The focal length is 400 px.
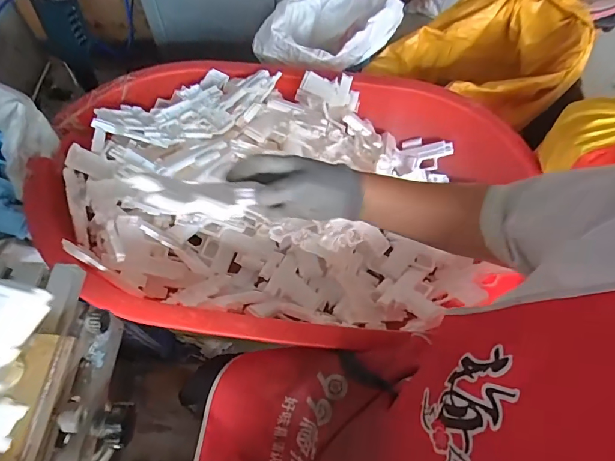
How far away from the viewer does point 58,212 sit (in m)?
0.649

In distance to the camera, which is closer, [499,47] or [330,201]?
[330,201]

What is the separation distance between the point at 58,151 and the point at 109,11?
3.329 ft

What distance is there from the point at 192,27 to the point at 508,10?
89.0 cm

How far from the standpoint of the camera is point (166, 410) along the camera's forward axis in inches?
39.51

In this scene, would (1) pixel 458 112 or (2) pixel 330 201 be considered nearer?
(2) pixel 330 201

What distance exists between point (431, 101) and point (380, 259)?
1.180ft

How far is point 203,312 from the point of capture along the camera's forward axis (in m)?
0.588

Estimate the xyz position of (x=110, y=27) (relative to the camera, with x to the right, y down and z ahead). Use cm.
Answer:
(-75.6, -77.9, 150.7)

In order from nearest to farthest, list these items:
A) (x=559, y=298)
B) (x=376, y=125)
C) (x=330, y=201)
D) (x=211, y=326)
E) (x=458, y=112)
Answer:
(x=559, y=298), (x=330, y=201), (x=211, y=326), (x=458, y=112), (x=376, y=125)

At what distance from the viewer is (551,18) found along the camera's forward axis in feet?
3.222

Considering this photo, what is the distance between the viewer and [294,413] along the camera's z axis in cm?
55.8

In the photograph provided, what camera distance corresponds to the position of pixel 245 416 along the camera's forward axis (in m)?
0.562

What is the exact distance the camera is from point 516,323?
0.973 feet

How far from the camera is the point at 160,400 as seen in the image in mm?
1006

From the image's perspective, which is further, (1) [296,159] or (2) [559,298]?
(1) [296,159]

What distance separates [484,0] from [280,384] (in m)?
1.082

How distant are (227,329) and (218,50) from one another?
103.4cm

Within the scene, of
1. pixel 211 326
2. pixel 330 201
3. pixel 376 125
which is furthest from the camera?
pixel 376 125

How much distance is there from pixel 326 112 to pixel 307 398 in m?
0.582

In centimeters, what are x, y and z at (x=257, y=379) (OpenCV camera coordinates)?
(-7.3, 21.5, 56.6)

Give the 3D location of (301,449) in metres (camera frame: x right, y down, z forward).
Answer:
(-0.010, 0.311, 0.557)

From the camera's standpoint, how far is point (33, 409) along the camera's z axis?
27.4 cm
